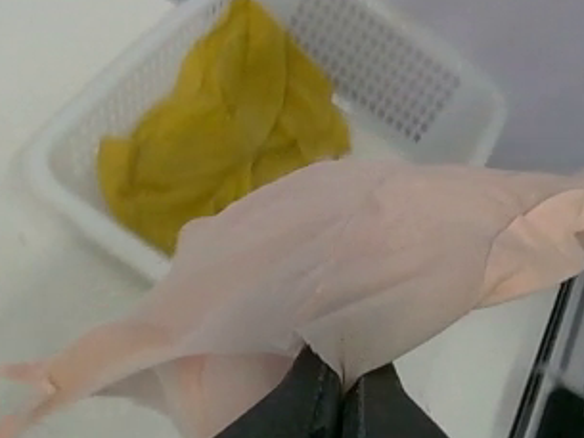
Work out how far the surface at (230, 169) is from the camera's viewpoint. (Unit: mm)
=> approximately 610 mm
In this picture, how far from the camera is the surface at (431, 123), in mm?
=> approximately 705 mm
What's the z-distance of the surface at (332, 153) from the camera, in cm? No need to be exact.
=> approximately 68 cm
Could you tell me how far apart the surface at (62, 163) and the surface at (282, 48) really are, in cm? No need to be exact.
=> approximately 25 cm
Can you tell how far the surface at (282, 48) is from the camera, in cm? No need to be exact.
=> approximately 68 cm
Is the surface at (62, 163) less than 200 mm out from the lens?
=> no
